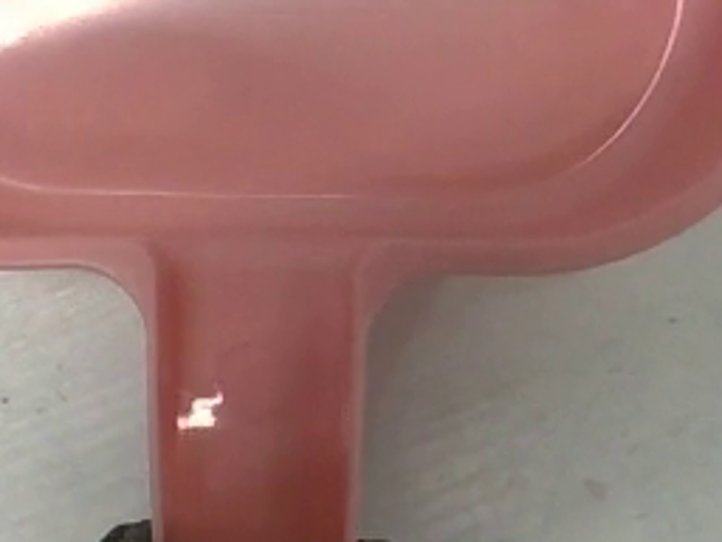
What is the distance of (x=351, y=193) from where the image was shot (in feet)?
0.53

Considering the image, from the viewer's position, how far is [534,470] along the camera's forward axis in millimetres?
179

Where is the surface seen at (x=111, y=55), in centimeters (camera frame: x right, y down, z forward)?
(-3.5, -3.0, 15.8)

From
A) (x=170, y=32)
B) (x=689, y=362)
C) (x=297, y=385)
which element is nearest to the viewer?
(x=297, y=385)

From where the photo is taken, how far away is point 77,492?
0.572 feet

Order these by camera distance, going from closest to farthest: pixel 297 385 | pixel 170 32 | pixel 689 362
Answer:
pixel 297 385 → pixel 170 32 → pixel 689 362

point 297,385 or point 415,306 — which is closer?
point 297,385

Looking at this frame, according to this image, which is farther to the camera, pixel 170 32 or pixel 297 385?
pixel 170 32

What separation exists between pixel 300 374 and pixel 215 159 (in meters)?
0.04

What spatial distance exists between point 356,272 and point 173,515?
0.121 feet

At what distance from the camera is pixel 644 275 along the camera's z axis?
179 millimetres

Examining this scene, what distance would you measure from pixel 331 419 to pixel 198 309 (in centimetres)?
2.1

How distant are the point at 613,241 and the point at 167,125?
0.06m

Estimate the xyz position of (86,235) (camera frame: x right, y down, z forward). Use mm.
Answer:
(-34, -4, 137)

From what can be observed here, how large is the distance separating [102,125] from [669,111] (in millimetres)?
79

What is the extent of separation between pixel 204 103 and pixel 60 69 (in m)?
0.02

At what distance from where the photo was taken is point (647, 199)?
0.472 ft

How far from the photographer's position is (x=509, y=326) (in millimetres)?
178

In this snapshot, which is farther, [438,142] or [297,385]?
[438,142]

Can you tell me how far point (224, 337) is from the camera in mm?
133

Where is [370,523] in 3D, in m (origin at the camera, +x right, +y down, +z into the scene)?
(0.002, 0.041, 0.178)

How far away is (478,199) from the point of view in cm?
16.2

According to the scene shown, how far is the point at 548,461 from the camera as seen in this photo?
179 millimetres
